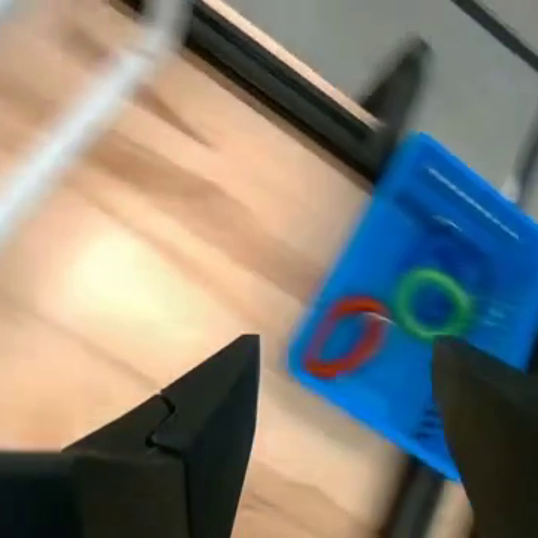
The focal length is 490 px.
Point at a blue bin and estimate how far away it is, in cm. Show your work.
Position in the image: (428, 305)
Endpoints: (360, 421), (501, 195)
Span in the image = sqrt((501 - 360)^2 + (421 - 195)^2) = 266 px
Physical span ≈ 14.9 cm
Distance from the camera = focal length * physical span / span in the image = 490 * 14.9 / 266 = 27.4 cm
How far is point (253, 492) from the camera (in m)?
0.254
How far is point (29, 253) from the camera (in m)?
0.240
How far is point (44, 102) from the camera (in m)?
0.259
